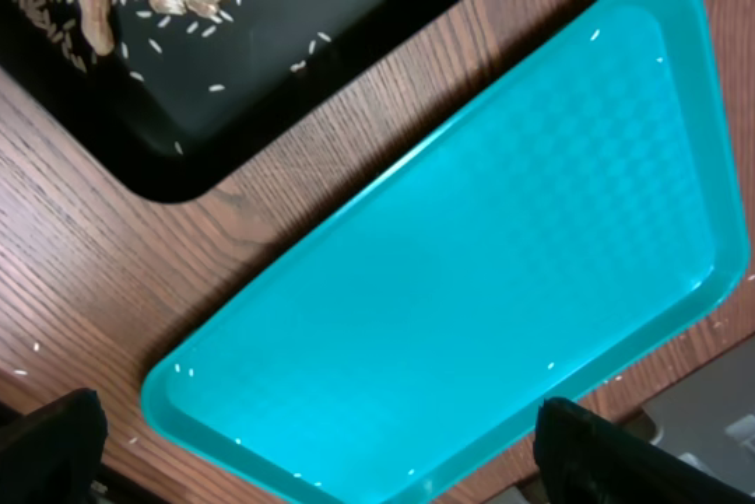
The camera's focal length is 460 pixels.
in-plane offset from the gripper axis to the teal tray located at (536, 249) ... right by 152 mm, then down by 67 mm
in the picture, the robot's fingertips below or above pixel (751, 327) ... below
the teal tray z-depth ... 321 mm
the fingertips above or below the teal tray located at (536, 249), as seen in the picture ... below
